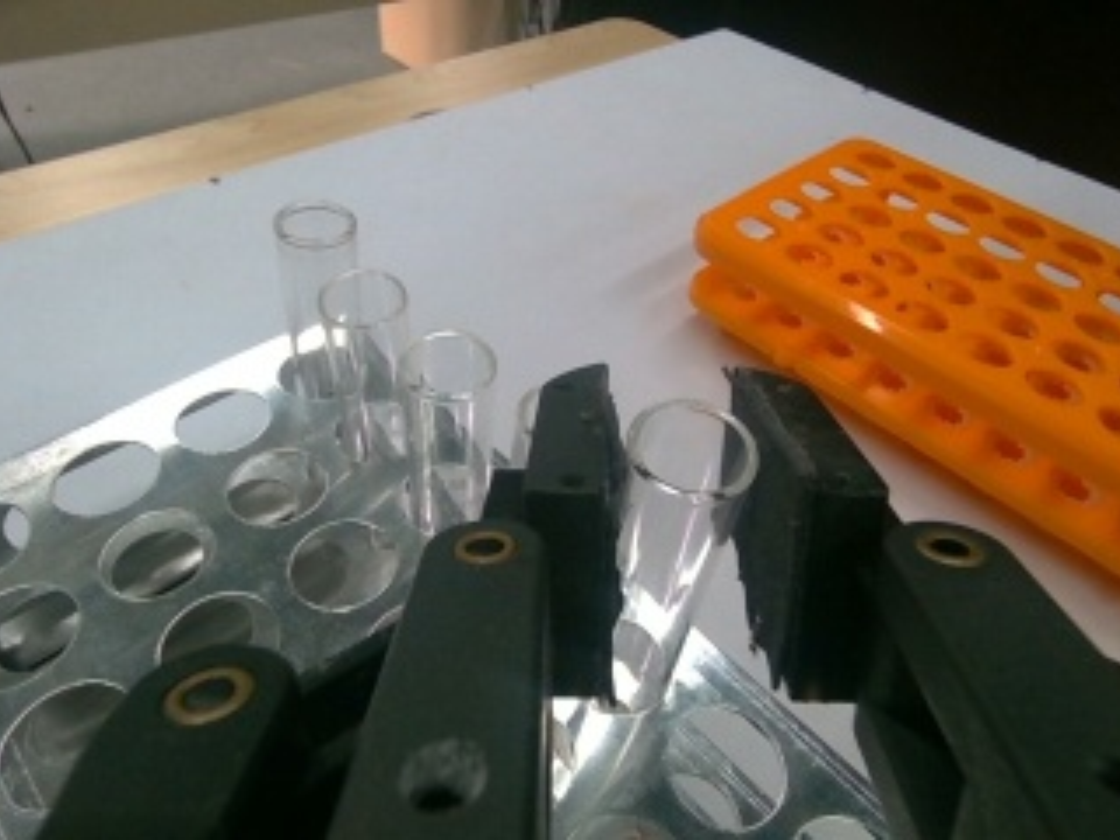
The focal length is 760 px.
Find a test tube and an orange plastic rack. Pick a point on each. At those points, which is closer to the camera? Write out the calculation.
Test tube: at (316, 229), depth ≈ 15.0 cm
Orange plastic rack: at (1107, 393), depth ≈ 22.9 cm
Comparison: 15.0 < 22.9
Closer to the camera: test tube
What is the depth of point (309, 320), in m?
0.155
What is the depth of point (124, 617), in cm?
12.4
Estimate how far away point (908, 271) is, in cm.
27.5
